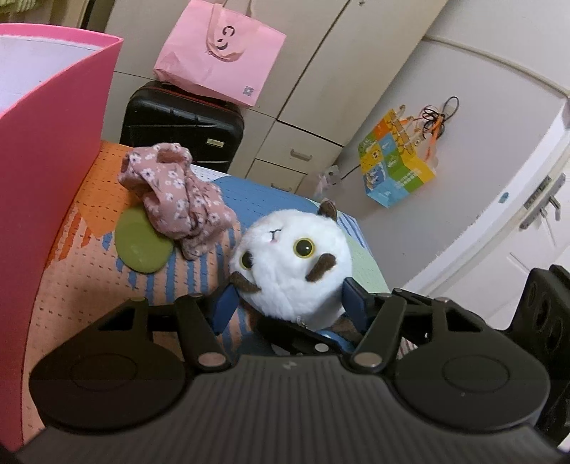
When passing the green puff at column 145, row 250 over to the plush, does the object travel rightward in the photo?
yes
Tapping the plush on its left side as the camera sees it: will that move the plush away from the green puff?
yes
